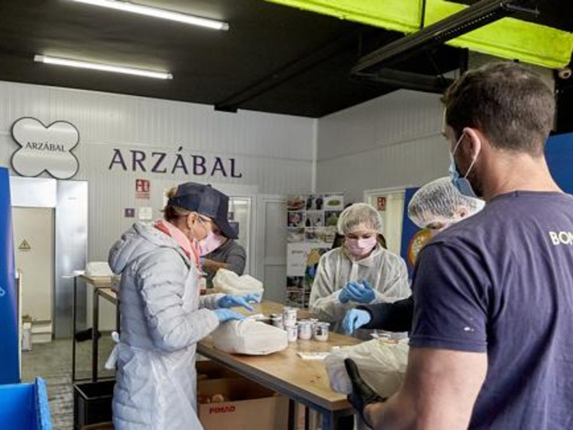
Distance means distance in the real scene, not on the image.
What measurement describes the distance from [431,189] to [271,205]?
19.7 feet

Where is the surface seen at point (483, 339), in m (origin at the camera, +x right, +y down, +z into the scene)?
(0.33, 0.21, 0.87)

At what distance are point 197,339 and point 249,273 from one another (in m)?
6.22

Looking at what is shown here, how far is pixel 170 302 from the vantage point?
1833 mm

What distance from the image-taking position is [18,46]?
17.0ft

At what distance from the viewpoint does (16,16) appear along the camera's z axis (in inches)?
175

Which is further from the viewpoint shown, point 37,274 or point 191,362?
point 37,274

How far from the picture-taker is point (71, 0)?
161 inches

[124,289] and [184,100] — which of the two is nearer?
[124,289]

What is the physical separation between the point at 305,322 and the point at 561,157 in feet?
8.15

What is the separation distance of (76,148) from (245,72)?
8.59 feet

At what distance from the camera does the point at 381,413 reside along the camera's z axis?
1054 mm

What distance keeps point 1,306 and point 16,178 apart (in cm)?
333

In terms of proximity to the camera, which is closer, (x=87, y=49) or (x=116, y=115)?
(x=87, y=49)

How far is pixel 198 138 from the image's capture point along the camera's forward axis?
7638 mm

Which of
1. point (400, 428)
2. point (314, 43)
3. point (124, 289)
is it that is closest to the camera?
point (400, 428)

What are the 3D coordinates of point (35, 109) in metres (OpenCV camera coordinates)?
(-3.34, -1.40, 6.57)

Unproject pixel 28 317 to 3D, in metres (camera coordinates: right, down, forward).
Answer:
(-3.17, 1.26, 6.06)

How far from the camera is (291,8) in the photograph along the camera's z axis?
4.26 m

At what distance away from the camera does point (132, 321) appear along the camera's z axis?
6.36 ft

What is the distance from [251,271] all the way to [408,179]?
300 cm

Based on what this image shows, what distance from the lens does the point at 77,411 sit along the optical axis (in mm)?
3180

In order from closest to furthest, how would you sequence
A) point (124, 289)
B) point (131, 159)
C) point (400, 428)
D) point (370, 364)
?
point (400, 428), point (370, 364), point (124, 289), point (131, 159)
